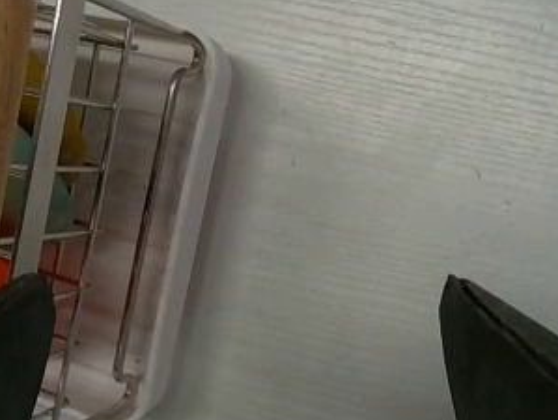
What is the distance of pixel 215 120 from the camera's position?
321 mm

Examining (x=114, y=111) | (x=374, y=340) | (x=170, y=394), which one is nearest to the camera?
(x=114, y=111)

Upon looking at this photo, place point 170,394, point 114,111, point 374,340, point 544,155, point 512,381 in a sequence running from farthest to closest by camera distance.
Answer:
point 170,394, point 374,340, point 544,155, point 114,111, point 512,381

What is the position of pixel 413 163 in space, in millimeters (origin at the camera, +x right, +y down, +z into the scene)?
(58, -20, 317)

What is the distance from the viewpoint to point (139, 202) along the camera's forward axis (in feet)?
1.087

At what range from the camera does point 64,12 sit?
20.6 cm

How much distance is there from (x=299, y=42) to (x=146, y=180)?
93 mm

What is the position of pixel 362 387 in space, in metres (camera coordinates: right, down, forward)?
(0.038, 0.079, 0.327)

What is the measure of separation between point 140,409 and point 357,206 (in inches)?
5.21

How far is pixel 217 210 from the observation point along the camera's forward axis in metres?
0.346

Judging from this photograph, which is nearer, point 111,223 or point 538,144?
point 538,144

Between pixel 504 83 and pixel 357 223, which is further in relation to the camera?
pixel 357 223

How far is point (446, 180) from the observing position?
1.028ft

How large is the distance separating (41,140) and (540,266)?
204 mm

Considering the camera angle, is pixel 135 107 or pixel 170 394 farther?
pixel 170 394

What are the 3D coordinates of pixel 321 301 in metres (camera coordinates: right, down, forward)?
(0.019, 0.041, 0.332)

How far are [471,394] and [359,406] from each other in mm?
207

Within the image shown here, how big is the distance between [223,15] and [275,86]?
0.043 meters

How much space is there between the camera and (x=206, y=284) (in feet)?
1.143

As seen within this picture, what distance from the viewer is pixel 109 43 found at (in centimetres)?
28.9

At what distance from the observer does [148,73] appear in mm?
332

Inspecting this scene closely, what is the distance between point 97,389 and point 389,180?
0.165 m

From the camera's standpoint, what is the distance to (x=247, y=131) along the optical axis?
0.340m
